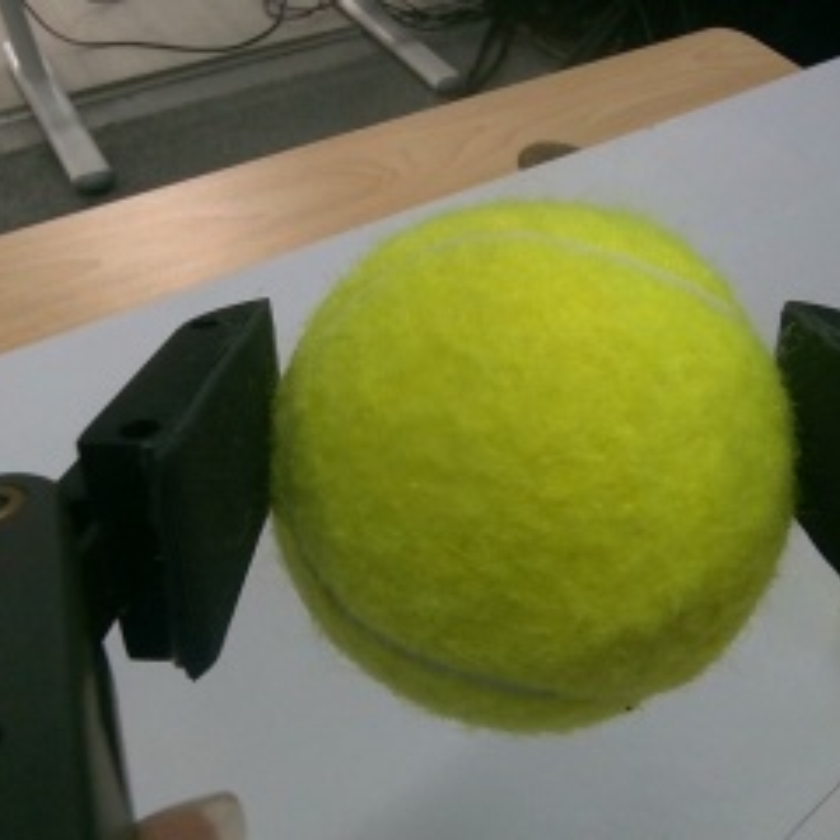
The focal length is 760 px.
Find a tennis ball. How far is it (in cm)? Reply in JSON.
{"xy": [533, 449], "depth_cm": 8.4}
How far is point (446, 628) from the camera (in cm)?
8.9
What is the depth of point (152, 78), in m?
1.634
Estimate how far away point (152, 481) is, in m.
0.074
